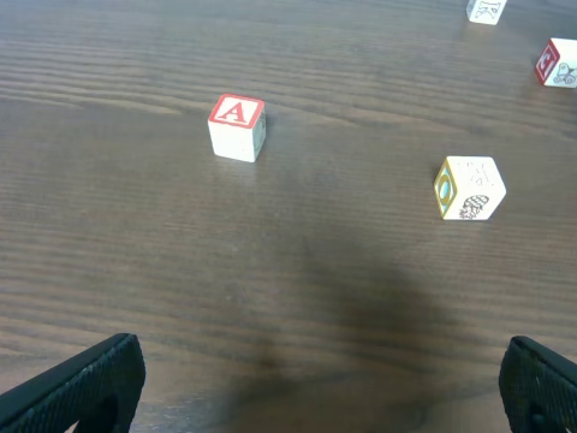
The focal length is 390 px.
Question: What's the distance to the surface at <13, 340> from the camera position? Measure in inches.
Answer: It's 8.0 in away.

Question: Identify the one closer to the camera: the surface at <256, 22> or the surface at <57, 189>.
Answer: The surface at <57, 189> is closest.

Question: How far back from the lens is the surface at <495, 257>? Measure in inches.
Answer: 9.0 in, roughly.

